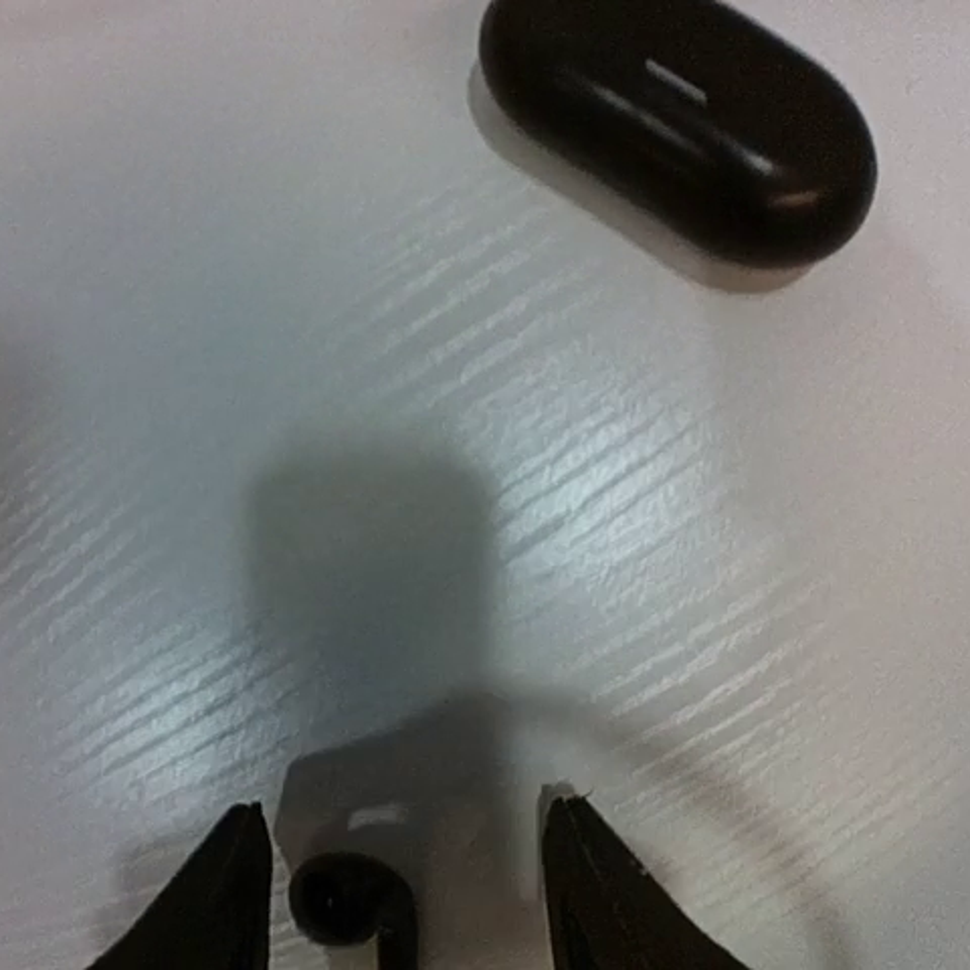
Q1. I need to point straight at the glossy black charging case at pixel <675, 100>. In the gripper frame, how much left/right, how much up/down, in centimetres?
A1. 3.8 to the right; 10.2 up

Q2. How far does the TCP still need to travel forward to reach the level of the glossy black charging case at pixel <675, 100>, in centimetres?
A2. 3.3

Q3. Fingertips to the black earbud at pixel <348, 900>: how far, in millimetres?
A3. 13

